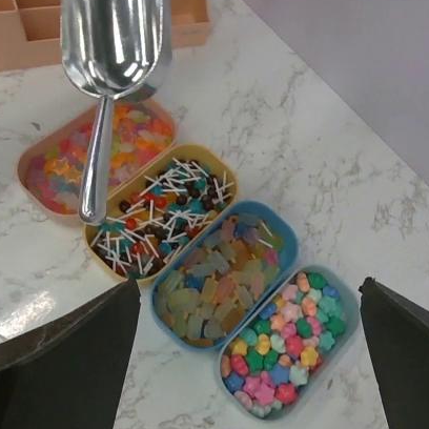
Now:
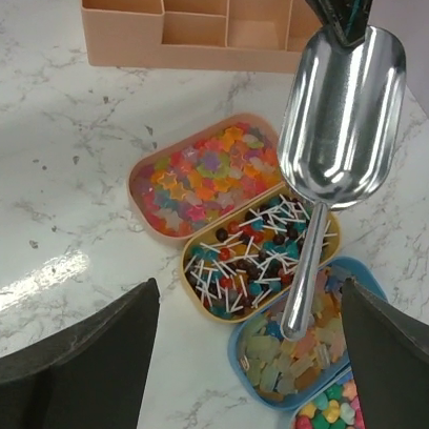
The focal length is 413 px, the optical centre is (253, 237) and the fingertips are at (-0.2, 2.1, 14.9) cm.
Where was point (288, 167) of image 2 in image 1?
[87, 76]
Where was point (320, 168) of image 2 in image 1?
[118, 69]
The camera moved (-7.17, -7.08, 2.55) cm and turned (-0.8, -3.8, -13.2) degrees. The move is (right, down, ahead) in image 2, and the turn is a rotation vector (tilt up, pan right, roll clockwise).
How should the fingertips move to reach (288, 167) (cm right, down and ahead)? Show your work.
Match in image 1: (87, 76)
Lens distortion: small
With the camera's turn undone = (87, 76) rotated by (0.8, 3.8, 13.2) degrees = (158, 43)
Disparity in x = 158 − 288 = -130 px
Pixels from centre = 158 − 253 = -95 px
Depth = (focal length × move right − pixels from centre × move ahead) / disparity = (413 × (-7.17) − (-95) × 2.55) / (-130) = (-2961.21 − (-242.25)) / (-130) = -2718.96 / (-130) = 20.9 cm
Right of the camera = (x − centre x) × depth / focal length = (288 − 253) × 20.9 / 413 = 1.8 cm
Down from the camera = (y − centre y) × depth / focal length = (167 − 237) × 20.9 / 413 = -3.5 cm
Offset = (right, down, depth) − fingertips = (1.8, -3.5, 20.9) − (-0.2, 2.1, 14.9) = (2.0, -5.6, 6.0) cm
Between the fingers? no
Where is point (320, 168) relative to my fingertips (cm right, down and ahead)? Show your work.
Match in image 1: (118, 69)
Lens distortion: small
With the camera's turn undone = (118, 69) rotated by (0.8, 3.8, 13.2) degrees = (189, 42)
Disparity in x = 189 − 320 = -131 px
Pixels from centre = 189 − 253 = -64 px
Depth = (focal length × move right − pixels from centre × move ahead) / disparity = (413 × (-7.17) − (-64) × 2.55) / (-131) = (-2961.21 − (-163.2)) / (-131) = -2798.01 / (-131) = 21.4 cm
Right of the camera = (x − centre x) × depth / focal length = (320 − 253) × 21.4 / 413 = 3.5 cm
Down from the camera = (y − centre y) × depth / focal length = (168 − 237) × 21.4 / 413 = -3.6 cm
Offset = (right, down, depth) − fingertips = (3.5, -3.6, 21.4) − (-0.2, 2.1, 14.9) = (3.7, -5.7, 6.5) cm
Between the fingers? no
